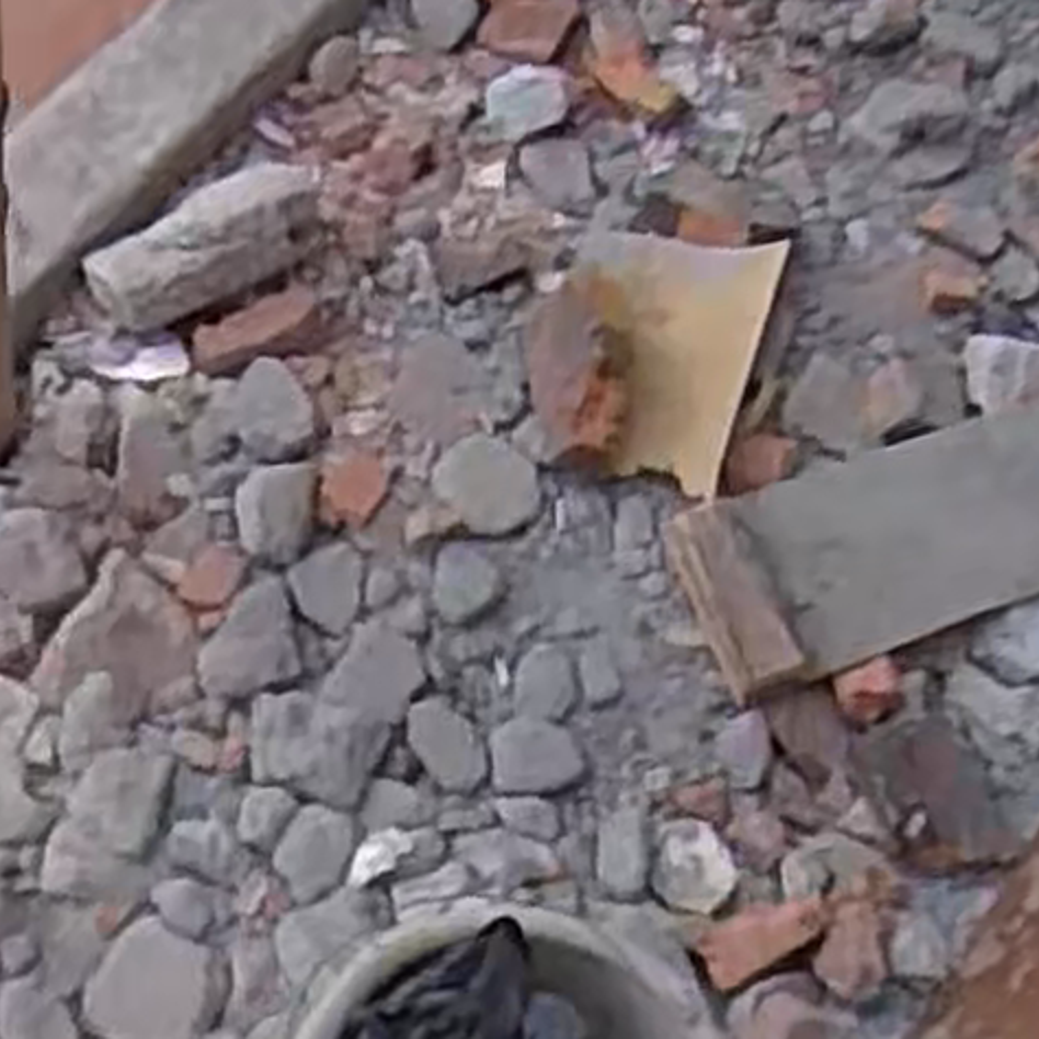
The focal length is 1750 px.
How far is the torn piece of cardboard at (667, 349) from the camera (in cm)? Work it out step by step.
Opposite edges: (684, 240), (685, 494)
Real size ≈ 20.8 cm
Apparent size = √((685 − 684)² + (494 − 240)²) = 254 px
Depth = focal length × real size ÷ apparent size = 1750 × 20.8 ÷ 254 = 143.3 cm
